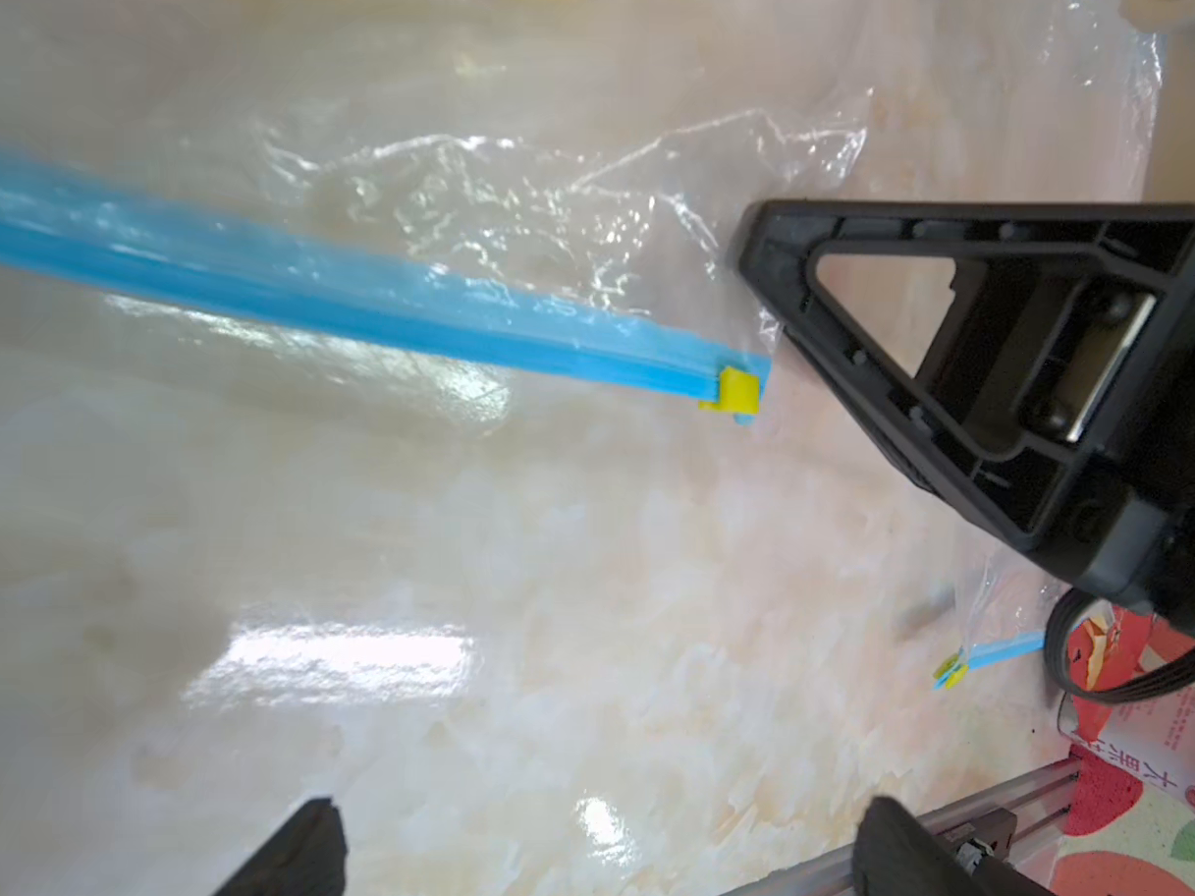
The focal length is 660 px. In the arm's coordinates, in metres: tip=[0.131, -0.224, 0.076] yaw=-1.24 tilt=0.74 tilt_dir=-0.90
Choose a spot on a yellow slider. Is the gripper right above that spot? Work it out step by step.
Yellow slider: pixel (736, 387)
Going straight down, the gripper lands at: (412, 648)
Offset right in the image ≈ 0.102 m
Offset up in the image ≈ 0.043 m
Image right, in the arm's axes = (cos(yaw), sin(yaw)) = (cos(-1.24), sin(-1.24)) = (0.325, -0.946)
Image up, in the arm's axes = (-sin(yaw), cos(yaw)) = (0.946, 0.325)
Move = offset right * image right + offset up * image up = 0.102 * (0.325, -0.946) + 0.043 * (0.946, 0.325) = (0.074, -0.083) m
Goal = tip + move = (0.131, -0.224) + (0.074, -0.083) = (0.205, -0.307) m
Distance to move = sqrt(0.074^2 + (-0.083)^2) = 0.111 m
Lined up (within 0.02 m)? 0.111 >= 0.02, so no
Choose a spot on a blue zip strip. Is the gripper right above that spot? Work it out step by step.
Blue zip strip: pixel (185, 253)
Going straight down, the gripper lands at: (412, 648)
Offset right in the image ≈ -0.032 m
Offset up in the image ≈ 0.077 m
Image right, in the arm's axes = (cos(yaw), sin(yaw)) = (cos(-1.24), sin(-1.24)) = (0.325, -0.946)
Image up, in the arm's axes = (-sin(yaw), cos(yaw)) = (0.946, 0.325)
Move = offset right * image right + offset up * image up = -0.032 * (0.325, -0.946) + 0.077 * (0.946, 0.325) = (0.062, 0.055) m
Goal = tip + move = (0.131, -0.224) + (0.062, 0.055) = (0.193, -0.169) m
Distance to move = sqrt(0.062^2 + 0.055^2) = 0.083 m
Lined up (within 0.02 m)? 0.083 >= 0.02, so no
